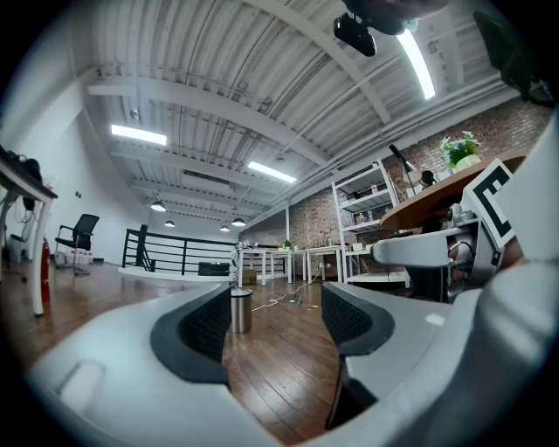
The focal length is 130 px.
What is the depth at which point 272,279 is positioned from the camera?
333.3 cm

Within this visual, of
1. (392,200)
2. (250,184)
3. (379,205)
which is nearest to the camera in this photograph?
(392,200)

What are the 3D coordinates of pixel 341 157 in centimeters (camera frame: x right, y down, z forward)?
(147.1, -146.9, 272.2)

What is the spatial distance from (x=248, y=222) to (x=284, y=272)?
13.305 ft

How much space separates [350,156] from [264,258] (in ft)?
9.64

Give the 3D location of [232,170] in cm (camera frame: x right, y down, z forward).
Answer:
(-132.5, -145.2, 357.3)

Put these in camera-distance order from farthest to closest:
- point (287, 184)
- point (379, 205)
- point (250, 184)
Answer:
point (287, 184) → point (250, 184) → point (379, 205)

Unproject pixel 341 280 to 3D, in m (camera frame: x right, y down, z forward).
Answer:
(1.125, 1.084, 2.126)

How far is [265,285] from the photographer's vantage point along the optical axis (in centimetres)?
255.0

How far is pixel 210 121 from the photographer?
2.06 m

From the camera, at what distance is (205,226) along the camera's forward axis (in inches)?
262.91

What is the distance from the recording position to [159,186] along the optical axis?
379.3 centimetres

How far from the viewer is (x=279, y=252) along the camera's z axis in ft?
10.72

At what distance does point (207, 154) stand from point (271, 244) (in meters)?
3.83

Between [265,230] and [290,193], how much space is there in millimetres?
2372

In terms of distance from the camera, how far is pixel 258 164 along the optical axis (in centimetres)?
259.2

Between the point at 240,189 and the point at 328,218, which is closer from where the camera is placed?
the point at 328,218

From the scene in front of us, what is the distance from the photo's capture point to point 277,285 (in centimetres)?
263.4

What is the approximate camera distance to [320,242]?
129.70 inches

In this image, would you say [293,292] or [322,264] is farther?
[322,264]

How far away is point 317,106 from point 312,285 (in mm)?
3405

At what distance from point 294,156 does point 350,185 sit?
1.57 m
